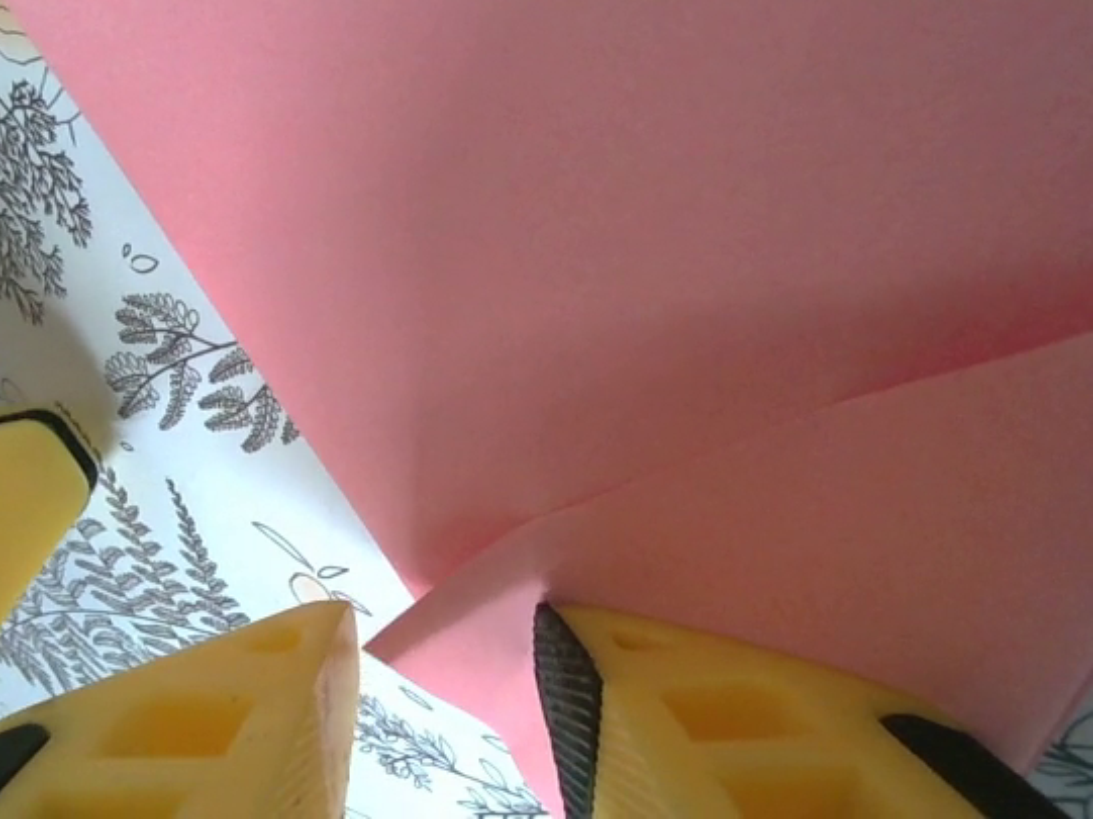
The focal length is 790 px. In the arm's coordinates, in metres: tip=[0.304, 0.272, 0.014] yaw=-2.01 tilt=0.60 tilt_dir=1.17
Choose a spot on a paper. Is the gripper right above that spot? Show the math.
Paper: at (609, 152)
Spot straight below the gripper: (467, 627)
Error right in the picture ~ 0.013 m
Error up in the picture ~ 0.058 m
Picture right, in the arm's axes = (cos(yaw), sin(yaw)) = (cos(-2.01), sin(-2.01)) = (-0.425, -0.905)
Picture up, in the arm's axes = (-sin(yaw), cos(yaw)) = (0.905, -0.425)
Move = error right * picture right + error up * picture up = 0.013 * (-0.425, -0.905) + 0.058 * (0.905, -0.425) = (0.047, -0.036) m
Target = tip + move = (0.304, 0.272) + (0.047, -0.036) = (0.351, 0.236) m
Distance to move = sqrt(0.047**2 + (-0.036)**2) = 0.059 m
Lined up (within 0.02 m)? 0.059 >= 0.02, so no
